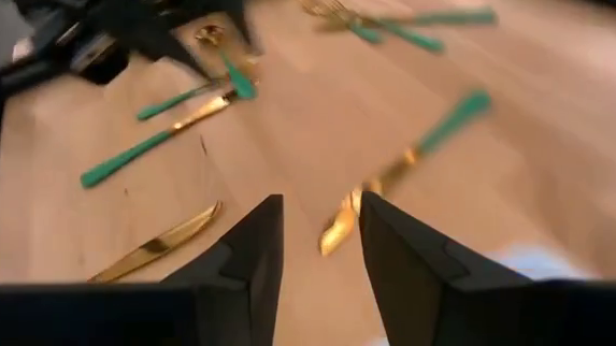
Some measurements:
> how far is the hand from the green handle at 103,170 at the finger tips
Answer in m. Digits only.
0.34
> What's the depth to the gold blade at 172,239, in m? Digits only.
0.30
> Would lining up on the gold blade at 172,239 mean heading right? Answer yes or no.
no
